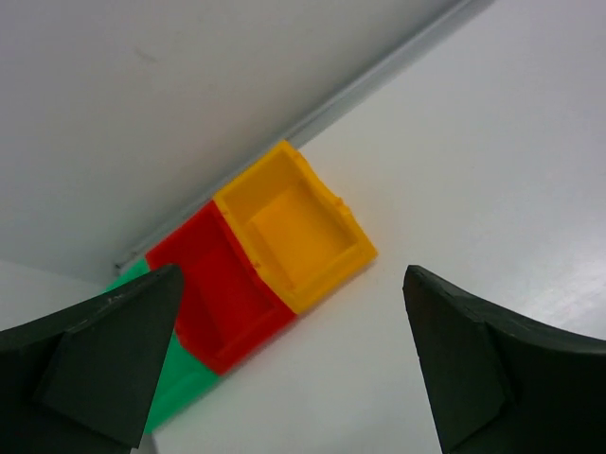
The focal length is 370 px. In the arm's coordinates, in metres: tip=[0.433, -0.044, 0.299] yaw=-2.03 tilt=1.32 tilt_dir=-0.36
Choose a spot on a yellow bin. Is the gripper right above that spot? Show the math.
Yellow bin: at (304, 241)
Spot straight below the gripper: (401, 348)
Error right in the image ≈ -0.107 m
Error up in the image ≈ 0.136 m
Image right, in the arm's axes = (cos(yaw), sin(yaw)) = (cos(-2.03), sin(-2.03)) = (-0.443, -0.896)
Image up, in the arm's axes = (-sin(yaw), cos(yaw)) = (0.896, -0.443)
Move = error right × image right + error up × image up = -0.107 × (-0.443, -0.896) + 0.136 × (0.896, -0.443) = (0.169, 0.036) m
New position = tip + move = (0.433, -0.044) + (0.169, 0.036) = (0.602, -0.008) m
Length of the move = √(0.169² + 0.036²) = 0.173 m
Lined up (within 0.02 m)? 0.173 ≥ 0.02, so no
